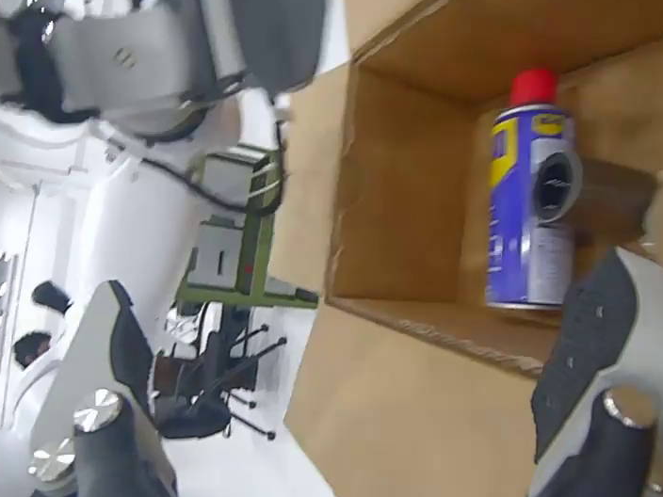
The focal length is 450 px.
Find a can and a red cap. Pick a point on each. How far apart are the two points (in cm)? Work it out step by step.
Can: pixel (528, 254), depth ≈ 33.8 cm
Red cap: pixel (533, 86), depth ≈ 36.7 cm
Difference in the image plane ≈ 14.2 cm
Depth difference = 36.7 - 33.8 = 2.9 cm
Distance = √(difference in the image plane² + depth difference²) = √(14.2² + 2.9²) = 14.5 cm
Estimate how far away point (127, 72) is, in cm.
19.1
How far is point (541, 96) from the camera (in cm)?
36.5
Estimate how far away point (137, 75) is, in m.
0.192
